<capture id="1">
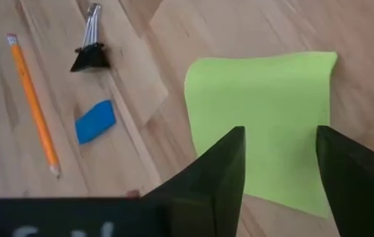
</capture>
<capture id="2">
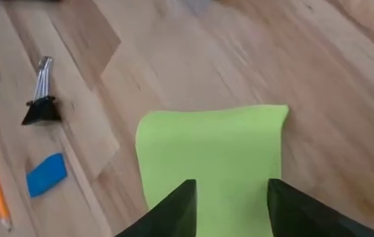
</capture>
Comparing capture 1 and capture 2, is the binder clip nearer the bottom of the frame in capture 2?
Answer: Yes.
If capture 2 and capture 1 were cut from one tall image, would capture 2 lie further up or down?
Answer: Up.
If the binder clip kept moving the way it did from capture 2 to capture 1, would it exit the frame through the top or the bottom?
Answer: The top.
